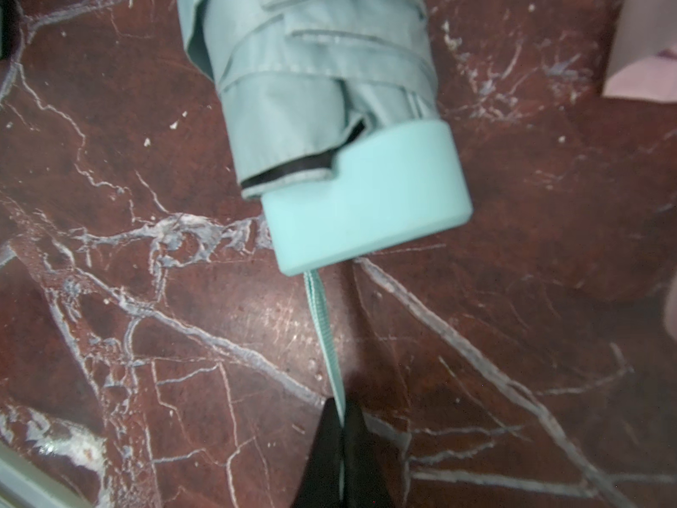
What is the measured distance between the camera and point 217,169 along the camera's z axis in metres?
0.11

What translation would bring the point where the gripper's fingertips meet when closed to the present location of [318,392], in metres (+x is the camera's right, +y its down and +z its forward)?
(-0.008, -0.002, 0.010)

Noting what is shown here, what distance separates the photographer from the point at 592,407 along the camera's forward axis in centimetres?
8.3

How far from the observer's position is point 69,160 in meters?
0.14

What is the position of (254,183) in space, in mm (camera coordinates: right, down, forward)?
(-20, -16, 69)

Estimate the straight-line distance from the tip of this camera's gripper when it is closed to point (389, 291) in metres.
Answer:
0.04

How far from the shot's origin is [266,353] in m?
0.11

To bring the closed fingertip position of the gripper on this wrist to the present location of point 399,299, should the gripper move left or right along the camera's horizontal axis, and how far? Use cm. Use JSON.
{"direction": "right", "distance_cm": 2.0}

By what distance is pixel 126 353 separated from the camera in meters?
0.13

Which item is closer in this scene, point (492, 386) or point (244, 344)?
point (492, 386)

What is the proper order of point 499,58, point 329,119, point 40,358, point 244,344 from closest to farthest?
point 329,119 < point 499,58 < point 244,344 < point 40,358

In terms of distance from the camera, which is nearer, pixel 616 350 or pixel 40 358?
pixel 616 350

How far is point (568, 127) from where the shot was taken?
3.26 inches

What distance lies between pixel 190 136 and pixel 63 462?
0.528ft

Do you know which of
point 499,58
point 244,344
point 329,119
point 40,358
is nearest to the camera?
point 329,119

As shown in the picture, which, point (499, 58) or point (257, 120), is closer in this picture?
point (257, 120)

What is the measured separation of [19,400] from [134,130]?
0.14m

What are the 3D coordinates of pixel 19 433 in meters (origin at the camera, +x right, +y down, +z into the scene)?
(-0.166, 0.087, 0.149)

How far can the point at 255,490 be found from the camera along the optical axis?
0.11 metres

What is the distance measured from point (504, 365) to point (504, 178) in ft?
0.18

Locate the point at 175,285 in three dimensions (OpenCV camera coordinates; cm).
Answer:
(-6.9, 1.2, 12.1)

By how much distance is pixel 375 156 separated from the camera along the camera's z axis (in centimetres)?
6.3

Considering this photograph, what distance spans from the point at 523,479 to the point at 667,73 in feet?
0.38

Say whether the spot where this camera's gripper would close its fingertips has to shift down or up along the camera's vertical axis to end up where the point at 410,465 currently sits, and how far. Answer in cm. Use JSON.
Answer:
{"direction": "down", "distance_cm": 1.7}

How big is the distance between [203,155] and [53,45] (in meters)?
0.10

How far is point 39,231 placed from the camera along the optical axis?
0.14m

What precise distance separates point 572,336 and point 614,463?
1.38 inches
